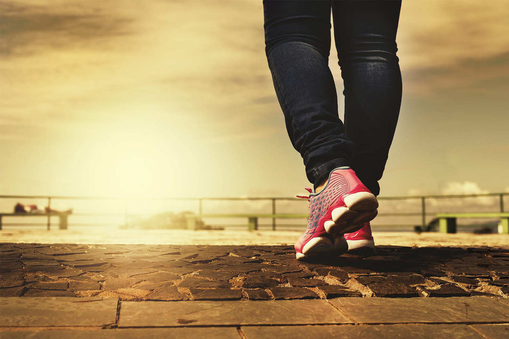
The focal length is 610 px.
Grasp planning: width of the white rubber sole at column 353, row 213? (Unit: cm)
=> It's about 7.3 centimetres across.
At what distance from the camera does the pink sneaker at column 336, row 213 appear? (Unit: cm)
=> The depth is 134.5 centimetres.
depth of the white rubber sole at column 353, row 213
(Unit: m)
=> 1.336 metres from the camera.
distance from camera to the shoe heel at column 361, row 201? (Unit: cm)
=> It's 131.2 centimetres away.
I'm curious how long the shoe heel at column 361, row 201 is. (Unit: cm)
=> About 7.4 centimetres, I think.
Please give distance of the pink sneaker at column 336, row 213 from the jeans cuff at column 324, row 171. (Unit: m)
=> My estimate is 0.121 metres.
